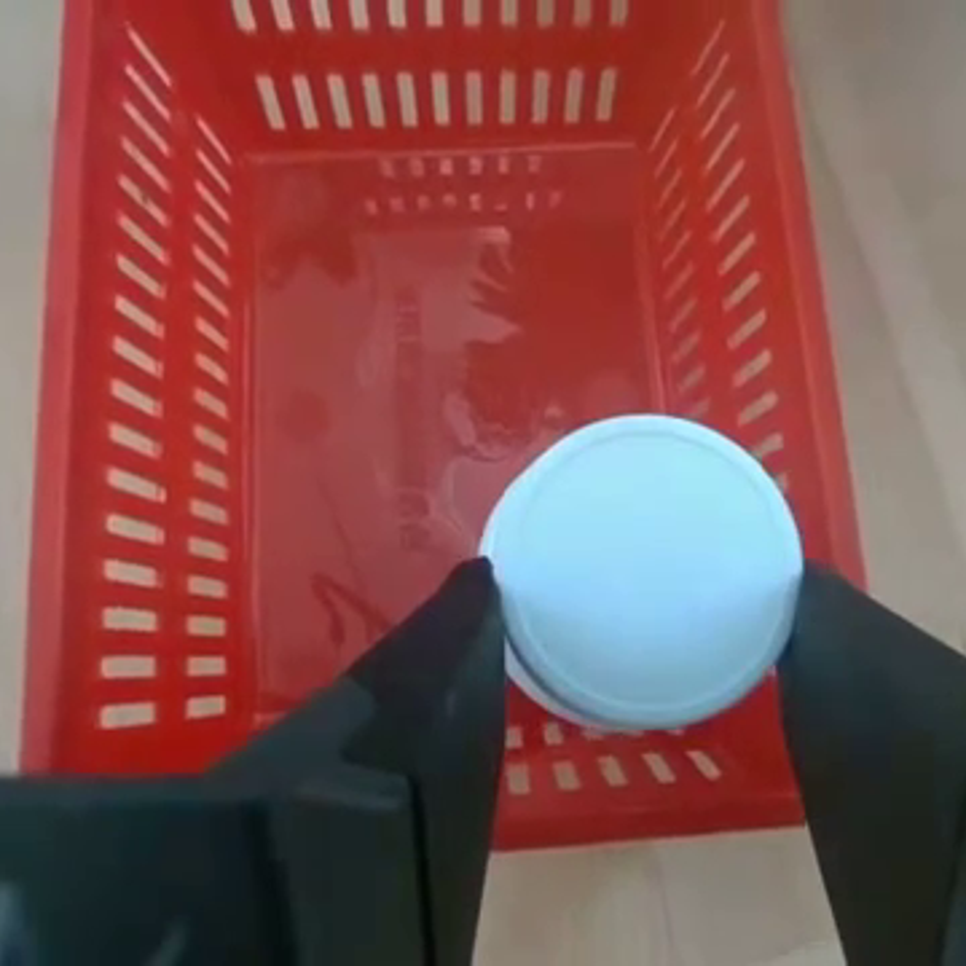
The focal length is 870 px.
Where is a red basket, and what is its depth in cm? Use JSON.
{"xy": [430, 216], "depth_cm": 19.1}
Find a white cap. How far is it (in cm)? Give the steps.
Location: (639, 538)
Edge pixels: (612, 419), (680, 725)
Size in pixels = √((680 - 612)² + (725 - 419)²) = 313 px
Real size ≈ 3.5 cm
Depth = focal length × real size / size in pixels = 870 × 3.5 / 313 = 9.7 cm
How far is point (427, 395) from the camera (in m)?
0.182
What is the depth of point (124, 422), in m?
0.134
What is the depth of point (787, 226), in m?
0.134
